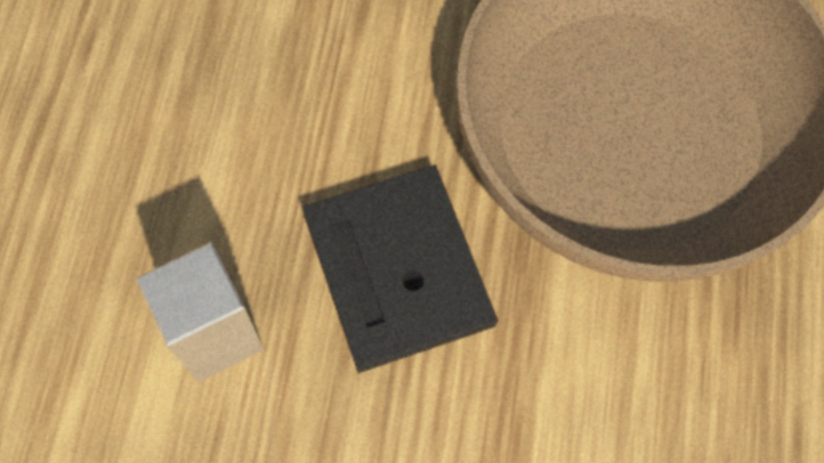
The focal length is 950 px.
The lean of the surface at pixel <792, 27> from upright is 12 deg.
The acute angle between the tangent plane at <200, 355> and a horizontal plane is 90 deg.
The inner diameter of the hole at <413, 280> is 0.8 centimetres.
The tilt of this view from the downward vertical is 20 deg.
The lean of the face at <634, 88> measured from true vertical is 90 deg.
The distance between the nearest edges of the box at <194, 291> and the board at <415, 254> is 3.1 centimetres.
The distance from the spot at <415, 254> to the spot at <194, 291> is 9.4 centimetres.
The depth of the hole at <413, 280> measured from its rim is 1.0 centimetres.
